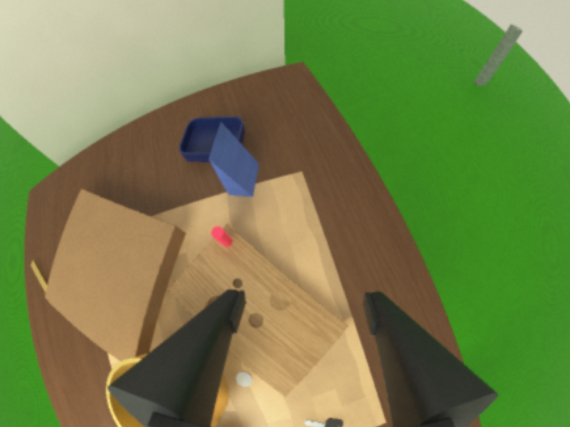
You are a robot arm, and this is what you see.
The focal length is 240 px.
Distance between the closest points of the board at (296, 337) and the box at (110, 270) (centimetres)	0.8 cm
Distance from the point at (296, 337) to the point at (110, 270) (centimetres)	23.8 cm
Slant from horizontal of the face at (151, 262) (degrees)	0 degrees
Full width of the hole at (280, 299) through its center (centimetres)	2.3 cm
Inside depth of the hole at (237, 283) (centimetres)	0.9 cm
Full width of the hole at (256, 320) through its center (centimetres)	1.7 cm
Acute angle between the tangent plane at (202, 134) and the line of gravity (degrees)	89 degrees
